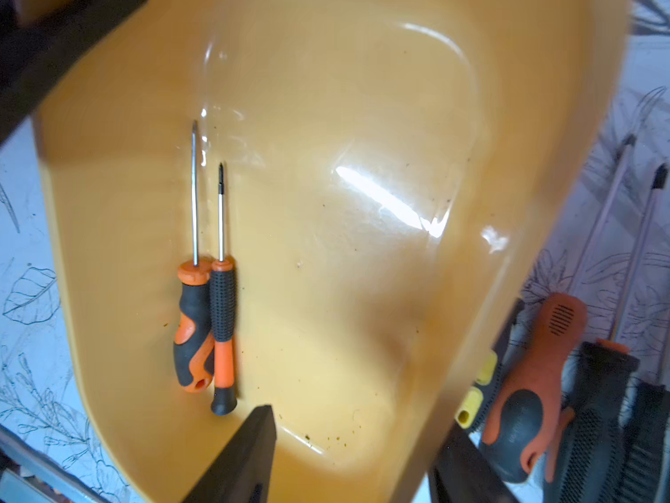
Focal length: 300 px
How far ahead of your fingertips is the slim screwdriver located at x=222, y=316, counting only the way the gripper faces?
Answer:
3.0 inches
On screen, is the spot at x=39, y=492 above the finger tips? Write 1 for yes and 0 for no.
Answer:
0
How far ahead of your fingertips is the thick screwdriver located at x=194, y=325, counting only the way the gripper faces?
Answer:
2.8 inches
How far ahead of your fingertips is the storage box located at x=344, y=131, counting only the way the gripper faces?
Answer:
3.0 inches
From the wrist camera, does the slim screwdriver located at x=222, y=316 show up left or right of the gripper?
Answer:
left
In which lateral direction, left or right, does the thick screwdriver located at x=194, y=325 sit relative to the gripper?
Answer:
left
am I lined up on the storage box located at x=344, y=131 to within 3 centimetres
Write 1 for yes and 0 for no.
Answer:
0
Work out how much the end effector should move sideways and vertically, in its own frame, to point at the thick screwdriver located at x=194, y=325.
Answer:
left: 3.5 inches and down: 0.9 inches
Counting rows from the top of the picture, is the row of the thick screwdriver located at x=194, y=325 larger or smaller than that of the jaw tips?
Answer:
smaller
